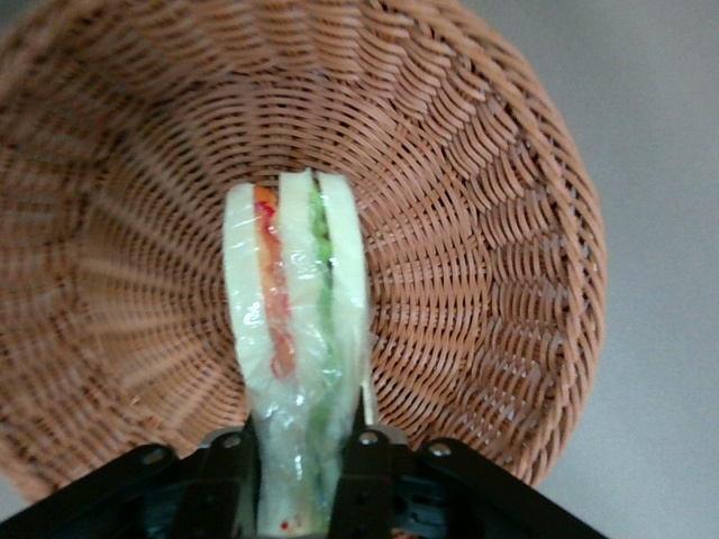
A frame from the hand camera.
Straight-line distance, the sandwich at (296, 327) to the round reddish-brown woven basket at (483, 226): 120 millimeters.
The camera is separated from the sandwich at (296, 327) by 138 millimeters.
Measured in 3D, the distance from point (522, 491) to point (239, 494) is 61 millimeters.
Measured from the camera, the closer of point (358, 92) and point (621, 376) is point (358, 92).
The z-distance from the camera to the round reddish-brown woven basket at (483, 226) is 217 millimeters.
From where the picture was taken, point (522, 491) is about 94 millimeters away.
